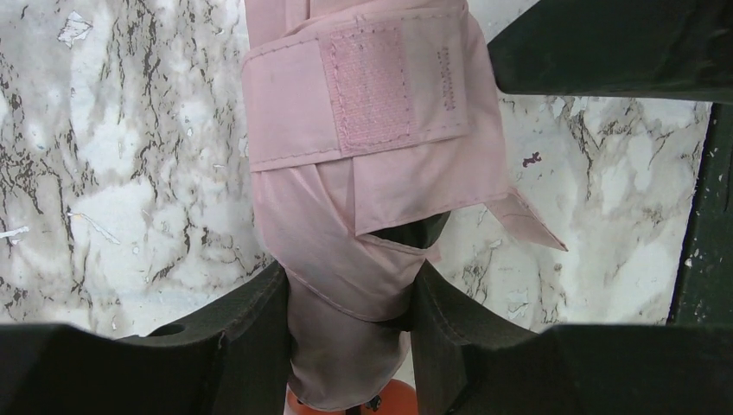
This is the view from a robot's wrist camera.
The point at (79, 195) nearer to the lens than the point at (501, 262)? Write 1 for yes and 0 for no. 1
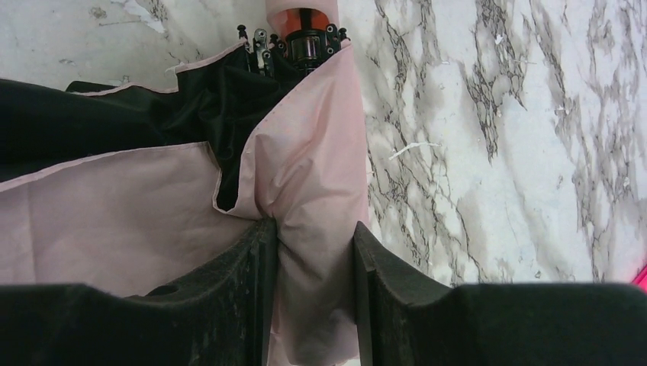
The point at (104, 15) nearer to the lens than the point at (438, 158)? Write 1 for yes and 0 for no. 1
